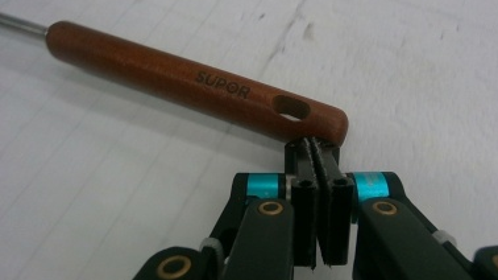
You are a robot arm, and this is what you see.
1. In which direction, rightward or leftward from the camera, would a sideways sweep of the wooden handle bring it into contact with the thin metal shaft?
leftward
2. When adding a border on one side to centre the thin metal shaft, which side gets the border, right or left?
left
3. If y increases upward from the bottom of the image, is the y of the thin metal shaft minus the y of the wooden handle negative or positive?
positive
4. When handing tools across in bottom-to-top image order, which of the wooden handle or the thin metal shaft passes over last?
the thin metal shaft
